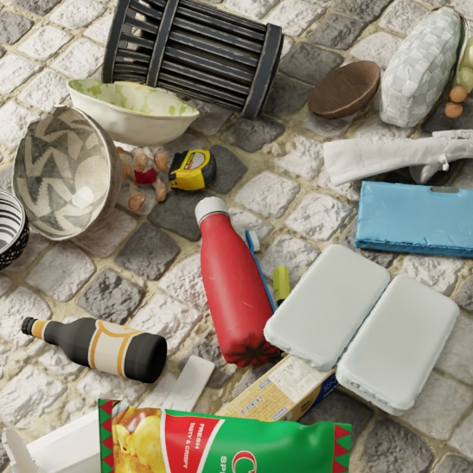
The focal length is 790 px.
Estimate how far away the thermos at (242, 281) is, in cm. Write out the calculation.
Opposite edges: (210, 197), (256, 364)
True size parallel to the image plane ≈ 21.8 cm
Size in pixels = √((256 − 210)² + (364 − 197)²) = 173 px
Distance = focal length × true size / size in pixels = 790 × 21.8 / 173 = 99.5 cm
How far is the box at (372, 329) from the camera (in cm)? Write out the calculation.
Opposite edges: (294, 287), (435, 364)
True size parallel to the image plane ≈ 18.8 cm
Size in pixels = √((435 − 294)² + (364 − 287)²) = 161 px
Distance = focal length × true size / size in pixels = 790 × 18.8 / 161 = 92.2 cm
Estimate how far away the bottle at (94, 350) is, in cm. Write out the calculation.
Opposite edges: (21, 324), (165, 363)
True size parallel to the image plane ≈ 18.2 cm
Size in pixels = √((165 − 21)² + (363 − 324)²) = 149 px
Distance = focal length × true size / size in pixels = 790 × 18.2 / 149 = 96.5 cm
